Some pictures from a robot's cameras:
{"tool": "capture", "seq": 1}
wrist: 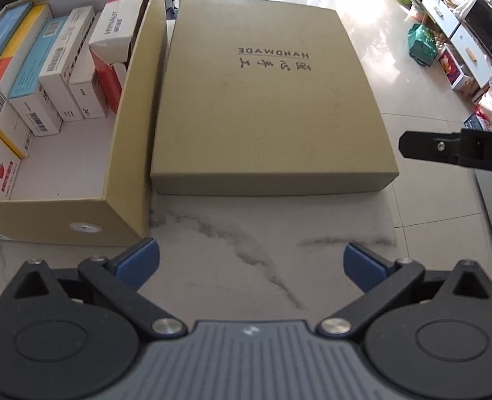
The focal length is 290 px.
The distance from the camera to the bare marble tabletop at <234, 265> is 26cm.
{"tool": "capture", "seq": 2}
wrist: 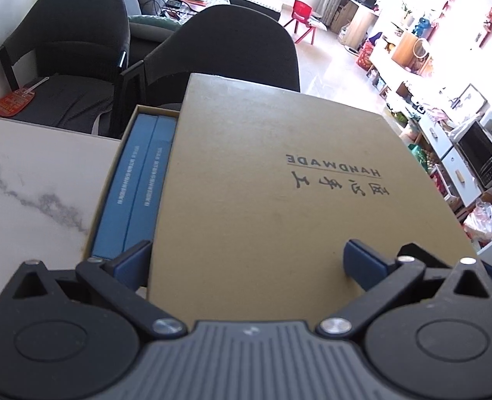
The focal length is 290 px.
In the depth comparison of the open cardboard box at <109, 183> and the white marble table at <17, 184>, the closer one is the open cardboard box.
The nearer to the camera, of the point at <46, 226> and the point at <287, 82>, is the point at <46, 226>.
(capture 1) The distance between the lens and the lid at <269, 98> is 28cm.
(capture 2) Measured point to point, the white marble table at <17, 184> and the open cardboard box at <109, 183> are 20cm apart.
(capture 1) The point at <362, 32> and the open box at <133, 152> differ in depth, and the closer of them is the open box at <133, 152>.
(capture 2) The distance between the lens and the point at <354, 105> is 246cm.
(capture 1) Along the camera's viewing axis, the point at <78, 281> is 8cm out.
